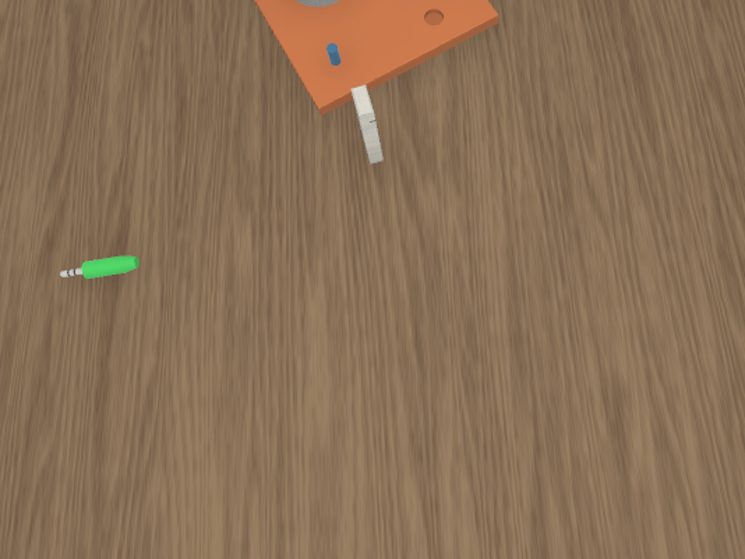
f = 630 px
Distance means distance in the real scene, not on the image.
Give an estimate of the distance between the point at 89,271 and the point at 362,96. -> 17.6 centimetres
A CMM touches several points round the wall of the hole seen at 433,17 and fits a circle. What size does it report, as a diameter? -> 1.2 centimetres
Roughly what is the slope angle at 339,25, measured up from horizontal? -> 0°
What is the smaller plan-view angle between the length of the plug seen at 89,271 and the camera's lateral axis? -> 8°
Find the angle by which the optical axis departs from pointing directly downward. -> 15°
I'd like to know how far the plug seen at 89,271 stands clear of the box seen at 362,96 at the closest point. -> 13.9 centimetres
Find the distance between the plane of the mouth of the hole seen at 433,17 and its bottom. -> 0.4 centimetres
